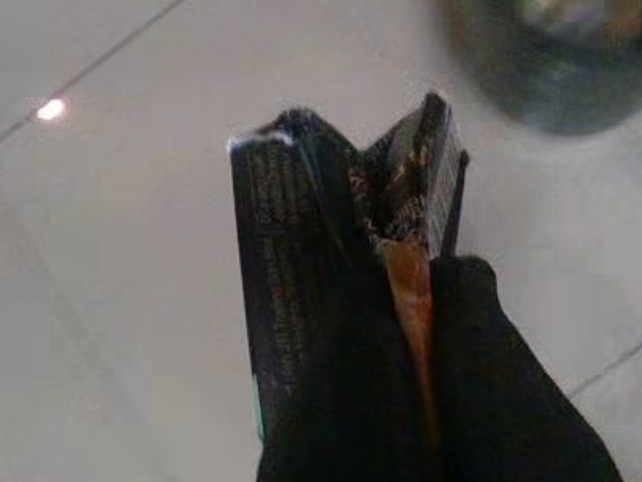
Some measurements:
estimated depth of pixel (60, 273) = 26.7 in
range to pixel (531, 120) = 23.1 in
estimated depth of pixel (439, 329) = 3.0 in
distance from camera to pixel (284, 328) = 4.7 in
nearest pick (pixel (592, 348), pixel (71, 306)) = Pixel (592, 348)
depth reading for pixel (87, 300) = 26.3 in
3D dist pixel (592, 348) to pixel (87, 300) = 19.8 in
